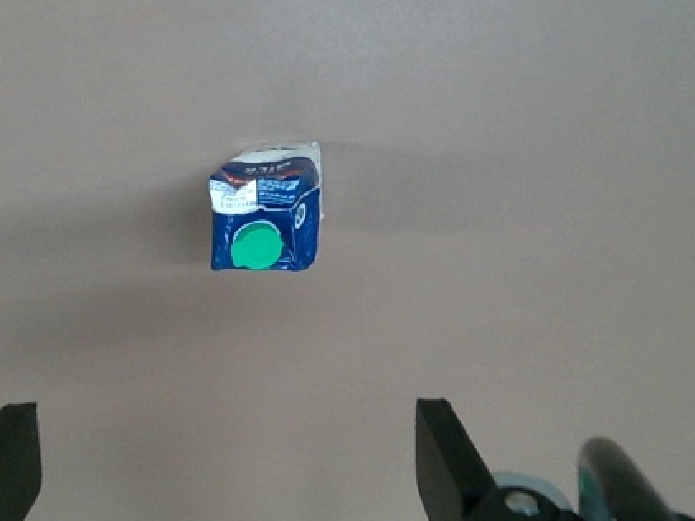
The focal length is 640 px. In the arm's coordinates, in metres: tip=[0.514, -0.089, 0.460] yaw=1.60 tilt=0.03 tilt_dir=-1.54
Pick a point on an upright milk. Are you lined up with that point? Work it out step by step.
Upright milk: at (261, 213)
Going straight down, the gripper lands at: (261, 223)
Offset right in the image ≈ 0.000 m
Offset up in the image ≈ 0.007 m
Image right, in the arm's axes = (cos(yaw), sin(yaw)) = (cos(1.60), sin(1.60)) = (-0.029, 1.000)
Image up, in the arm's axes = (-sin(yaw), cos(yaw)) = (-1.000, -0.029)
Move = offset right * image right + offset up * image up = 0.000 * (-0.029, 1.000) + 0.007 * (-1.000, -0.029) = (-0.007, 0.000) m
Goal = tip + move = (0.514, -0.089) + (-0.007, 0.000) = (0.507, -0.089) m
Distance to move = sqrt((-0.007)^2 + 0.000^2) = 0.007 m
Lined up (within 0.02 m)? 0.007 < 0.02, so yes
